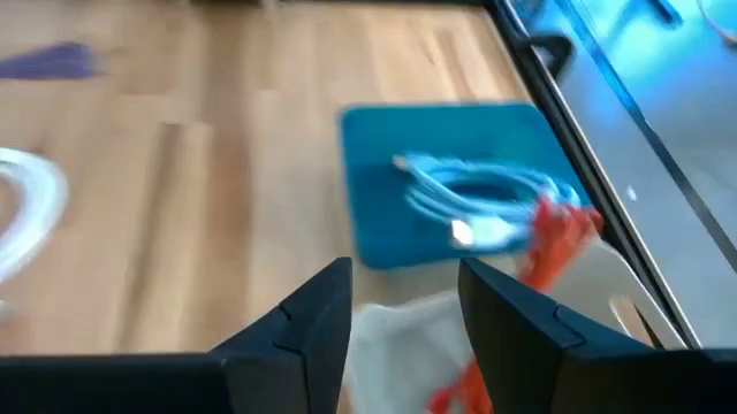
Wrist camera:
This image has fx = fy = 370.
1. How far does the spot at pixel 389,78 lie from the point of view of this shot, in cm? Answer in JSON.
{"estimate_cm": 43.0}
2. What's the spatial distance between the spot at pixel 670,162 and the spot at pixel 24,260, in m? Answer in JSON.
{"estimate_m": 2.117}
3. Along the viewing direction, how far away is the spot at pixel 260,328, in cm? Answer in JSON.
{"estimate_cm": 6.5}
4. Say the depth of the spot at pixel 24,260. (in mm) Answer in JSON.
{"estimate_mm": 269}
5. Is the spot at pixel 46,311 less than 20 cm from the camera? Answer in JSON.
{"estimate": false}
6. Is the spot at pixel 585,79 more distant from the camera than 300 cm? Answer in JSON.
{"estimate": false}
